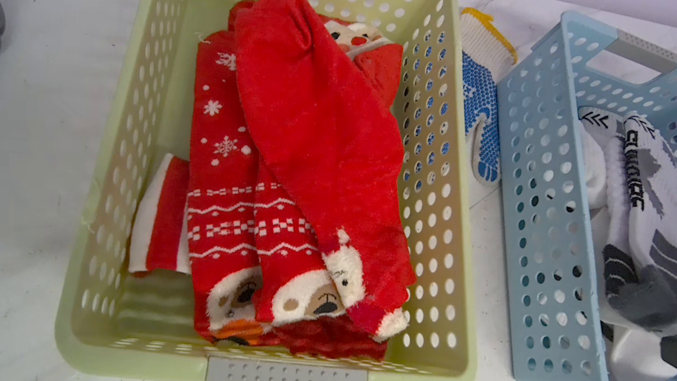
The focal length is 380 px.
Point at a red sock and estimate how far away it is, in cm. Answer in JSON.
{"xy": [321, 124], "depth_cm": 23.9}
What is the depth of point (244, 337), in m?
0.241
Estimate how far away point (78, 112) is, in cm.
26.9
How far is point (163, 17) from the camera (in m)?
0.245
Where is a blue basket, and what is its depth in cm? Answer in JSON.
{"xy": [558, 344], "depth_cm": 26.8}
